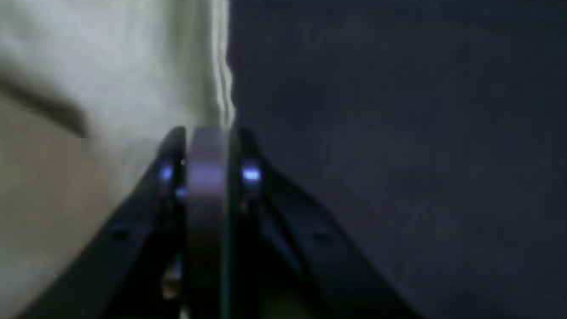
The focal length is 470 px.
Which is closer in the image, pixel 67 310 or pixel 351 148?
pixel 67 310

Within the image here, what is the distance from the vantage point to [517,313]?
8.00 inches

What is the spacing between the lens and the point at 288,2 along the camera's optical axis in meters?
0.17

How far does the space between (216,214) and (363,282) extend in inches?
1.27

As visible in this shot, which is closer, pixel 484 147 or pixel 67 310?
pixel 67 310

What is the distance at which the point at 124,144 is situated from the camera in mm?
145

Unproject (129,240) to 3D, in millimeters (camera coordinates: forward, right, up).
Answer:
(78, -27, -14)

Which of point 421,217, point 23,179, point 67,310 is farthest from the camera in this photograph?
point 421,217

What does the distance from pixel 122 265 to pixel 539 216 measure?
0.18 m

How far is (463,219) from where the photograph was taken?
7.66 inches

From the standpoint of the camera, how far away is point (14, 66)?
5.47 inches

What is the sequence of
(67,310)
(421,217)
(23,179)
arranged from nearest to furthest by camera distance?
(67,310) < (23,179) < (421,217)

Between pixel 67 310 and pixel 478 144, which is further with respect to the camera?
pixel 478 144

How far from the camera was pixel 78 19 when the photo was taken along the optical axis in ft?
0.47

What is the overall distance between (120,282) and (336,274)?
1.31 inches

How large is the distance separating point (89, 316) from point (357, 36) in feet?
0.48

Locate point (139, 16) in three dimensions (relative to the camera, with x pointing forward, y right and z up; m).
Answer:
(0.148, -0.046, 0.045)

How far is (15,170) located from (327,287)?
11.4 centimetres

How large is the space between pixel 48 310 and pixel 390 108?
5.83 inches

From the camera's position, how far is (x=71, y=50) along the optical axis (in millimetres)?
141

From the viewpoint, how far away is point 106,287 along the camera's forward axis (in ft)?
0.22

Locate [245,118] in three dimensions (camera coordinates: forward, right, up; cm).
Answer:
(16.8, -1.4, 1.4)

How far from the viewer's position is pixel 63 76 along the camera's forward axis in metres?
0.14
